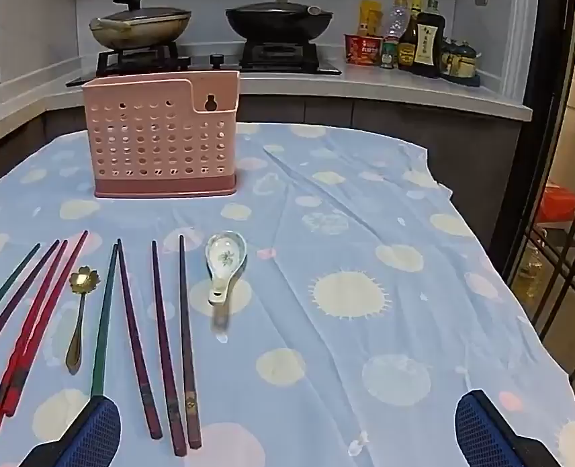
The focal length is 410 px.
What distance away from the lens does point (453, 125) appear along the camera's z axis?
1.04m

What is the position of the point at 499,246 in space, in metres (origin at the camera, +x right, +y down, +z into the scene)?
(0.701, 0.027, 1.258)

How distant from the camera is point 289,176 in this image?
562 millimetres

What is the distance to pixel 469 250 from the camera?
42.9cm

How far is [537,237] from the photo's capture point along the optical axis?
112.3 centimetres

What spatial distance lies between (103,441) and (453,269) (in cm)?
36.8

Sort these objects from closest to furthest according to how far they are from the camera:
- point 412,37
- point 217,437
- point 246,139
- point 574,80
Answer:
point 217,437 < point 246,139 < point 574,80 < point 412,37

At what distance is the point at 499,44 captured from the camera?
1.11 meters

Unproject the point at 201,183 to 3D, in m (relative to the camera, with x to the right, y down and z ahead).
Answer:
(-0.104, -0.062, 0.500)

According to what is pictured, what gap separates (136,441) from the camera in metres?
0.21

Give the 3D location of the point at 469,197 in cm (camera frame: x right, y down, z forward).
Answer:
(53.9, -11.8, 115.7)

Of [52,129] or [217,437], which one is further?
[52,129]

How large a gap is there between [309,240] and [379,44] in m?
1.15

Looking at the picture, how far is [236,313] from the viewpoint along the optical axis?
0.32 meters

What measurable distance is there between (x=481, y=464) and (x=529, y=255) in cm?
130.0

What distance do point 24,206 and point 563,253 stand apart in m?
1.24

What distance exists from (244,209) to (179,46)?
1.21 meters

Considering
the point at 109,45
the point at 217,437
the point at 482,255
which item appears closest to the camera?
the point at 217,437

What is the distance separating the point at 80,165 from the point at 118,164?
160 millimetres

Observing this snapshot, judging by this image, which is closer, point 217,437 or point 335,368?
point 217,437

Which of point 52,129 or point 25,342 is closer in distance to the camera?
point 25,342

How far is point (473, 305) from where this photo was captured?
1.131 feet

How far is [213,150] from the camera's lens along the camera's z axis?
1.582 ft
